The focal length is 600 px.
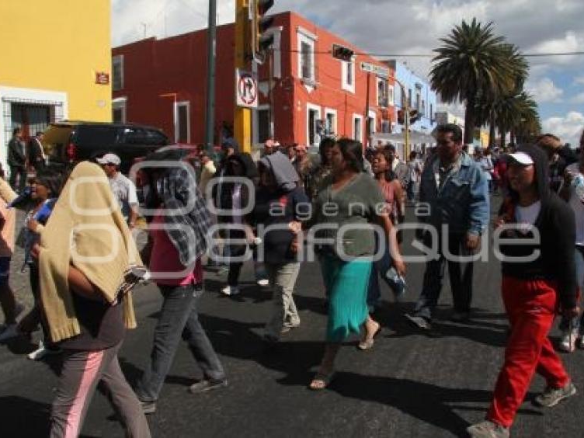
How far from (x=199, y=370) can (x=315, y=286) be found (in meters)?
3.21

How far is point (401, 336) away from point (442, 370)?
94 cm

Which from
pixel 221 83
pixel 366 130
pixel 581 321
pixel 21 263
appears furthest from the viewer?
pixel 366 130

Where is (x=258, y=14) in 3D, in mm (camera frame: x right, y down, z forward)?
(-577, -3493, 10263)

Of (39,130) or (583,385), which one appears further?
(39,130)

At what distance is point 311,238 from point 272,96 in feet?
70.4

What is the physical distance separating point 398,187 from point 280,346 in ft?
8.29

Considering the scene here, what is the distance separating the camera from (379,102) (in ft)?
120

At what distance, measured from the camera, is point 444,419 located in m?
3.82

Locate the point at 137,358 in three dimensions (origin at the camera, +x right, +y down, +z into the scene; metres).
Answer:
(-1.31, 1.18, 5.09)

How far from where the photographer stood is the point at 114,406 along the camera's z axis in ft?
10.5

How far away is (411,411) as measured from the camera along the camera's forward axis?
3967 mm

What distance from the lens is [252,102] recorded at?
34.3 ft

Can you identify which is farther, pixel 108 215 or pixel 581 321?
pixel 581 321

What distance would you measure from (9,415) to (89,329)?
1613 millimetres

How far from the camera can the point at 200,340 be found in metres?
4.27

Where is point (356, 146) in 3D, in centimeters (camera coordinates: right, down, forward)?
(48, -54, 448)

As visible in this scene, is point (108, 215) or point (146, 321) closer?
point (108, 215)

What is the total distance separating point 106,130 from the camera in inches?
595

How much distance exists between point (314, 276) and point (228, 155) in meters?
2.14

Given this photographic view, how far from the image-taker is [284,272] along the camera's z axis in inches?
209

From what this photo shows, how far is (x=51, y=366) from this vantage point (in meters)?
4.97

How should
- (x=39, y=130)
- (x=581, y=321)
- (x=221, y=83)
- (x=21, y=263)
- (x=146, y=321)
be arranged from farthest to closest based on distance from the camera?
(x=221, y=83)
(x=39, y=130)
(x=21, y=263)
(x=146, y=321)
(x=581, y=321)
